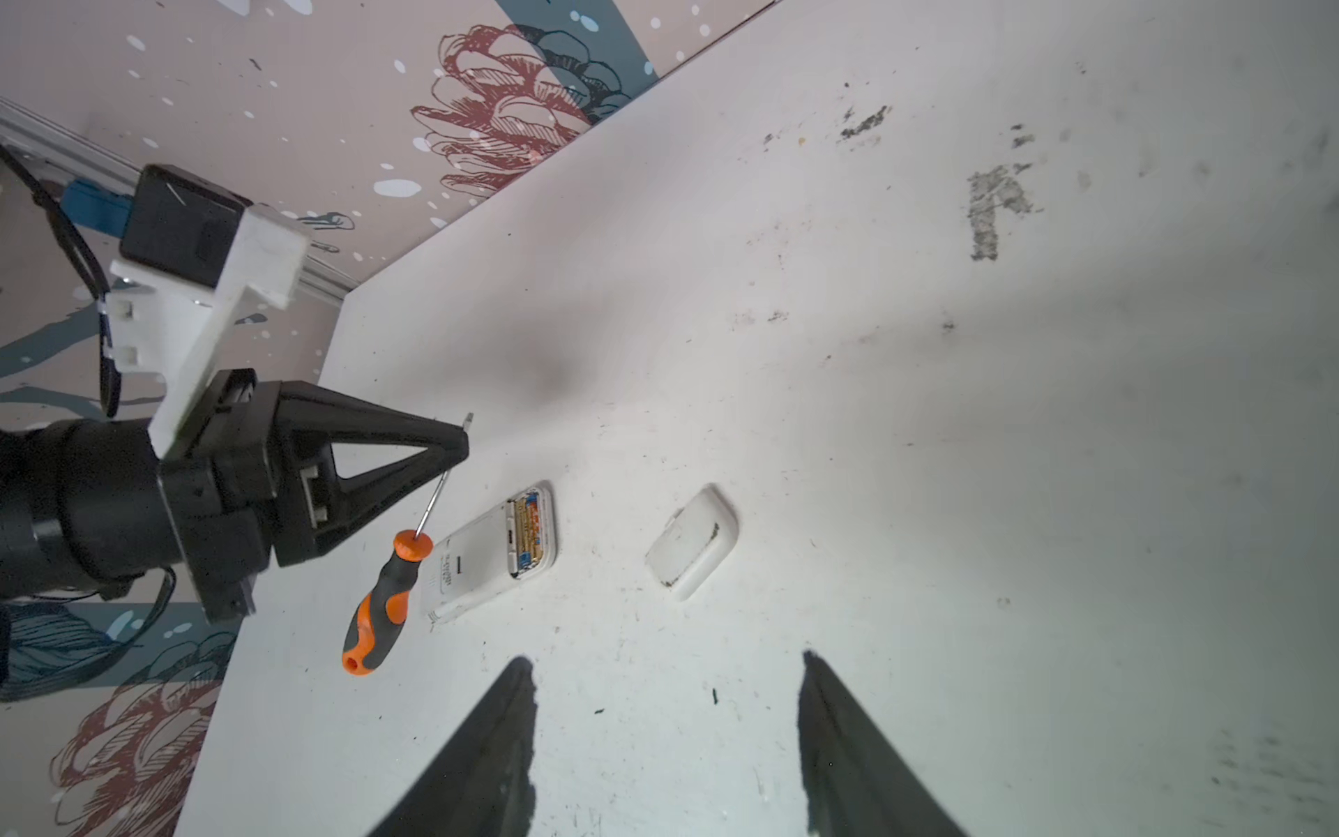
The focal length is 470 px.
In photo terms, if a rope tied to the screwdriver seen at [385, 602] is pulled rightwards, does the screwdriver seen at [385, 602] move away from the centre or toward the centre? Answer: toward the centre
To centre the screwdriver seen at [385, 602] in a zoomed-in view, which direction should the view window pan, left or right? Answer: left
